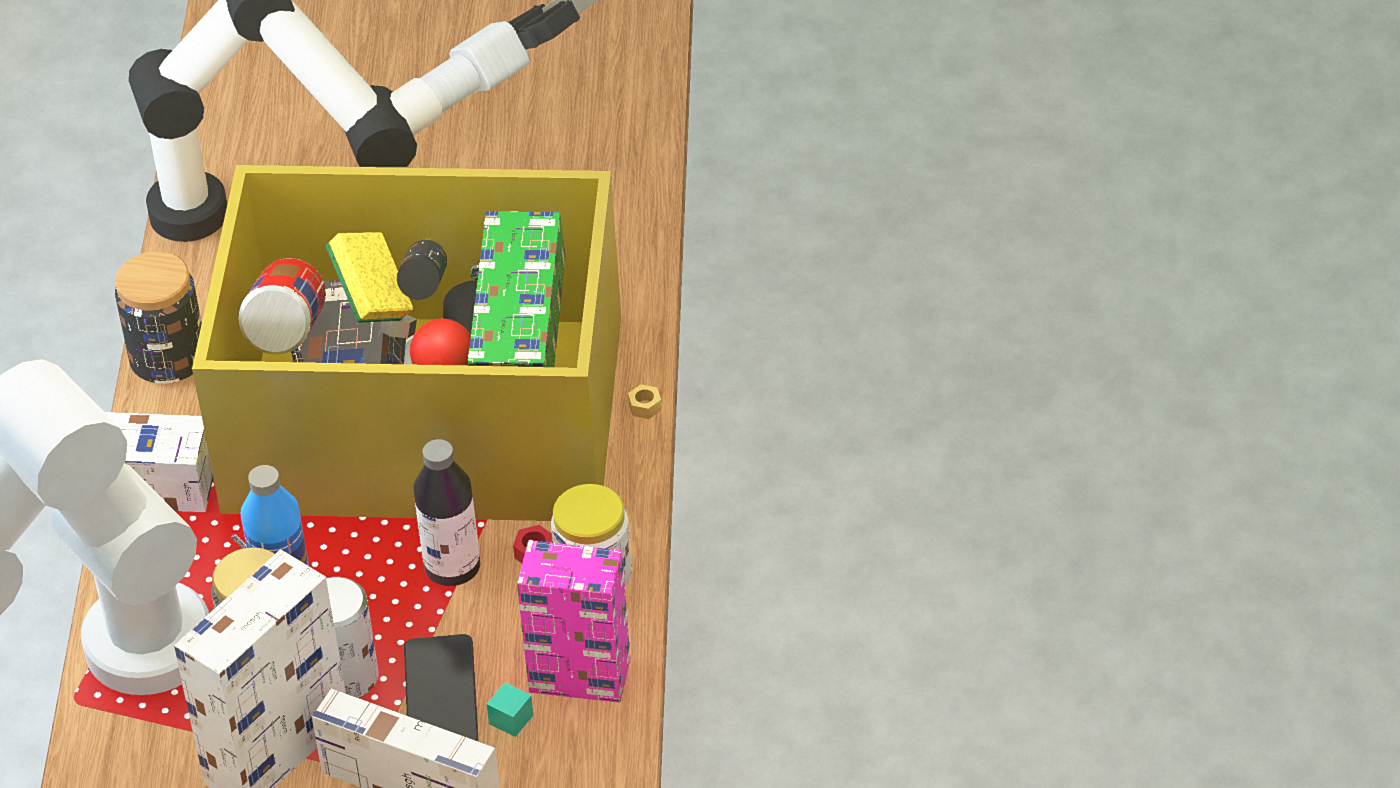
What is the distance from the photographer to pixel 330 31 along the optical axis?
435.8cm

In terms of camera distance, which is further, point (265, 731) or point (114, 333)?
point (114, 333)

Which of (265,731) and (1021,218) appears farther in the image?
(1021,218)

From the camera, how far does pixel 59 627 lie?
4557 mm

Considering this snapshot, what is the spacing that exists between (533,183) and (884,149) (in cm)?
132.9

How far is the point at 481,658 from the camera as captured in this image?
3.69 meters

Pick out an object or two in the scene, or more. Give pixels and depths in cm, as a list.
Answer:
- phone (442, 683): 365.4 cm
- jar (158, 316): 388.4 cm

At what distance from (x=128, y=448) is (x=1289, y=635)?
4.934 feet

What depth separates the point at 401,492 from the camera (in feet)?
12.44

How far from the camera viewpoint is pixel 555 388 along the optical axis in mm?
3661

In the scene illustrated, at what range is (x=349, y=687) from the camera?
363.3 centimetres

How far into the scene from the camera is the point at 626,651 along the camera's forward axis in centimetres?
364.6

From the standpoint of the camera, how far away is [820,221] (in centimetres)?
501.0

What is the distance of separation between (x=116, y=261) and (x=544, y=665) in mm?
1597

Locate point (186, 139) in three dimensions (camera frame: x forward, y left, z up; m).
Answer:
(4.033, 0.568, 0.281)

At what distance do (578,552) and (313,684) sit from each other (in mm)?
288

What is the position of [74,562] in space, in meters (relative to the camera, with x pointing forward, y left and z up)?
(4.630, 0.794, -0.214)

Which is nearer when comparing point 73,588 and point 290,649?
point 290,649
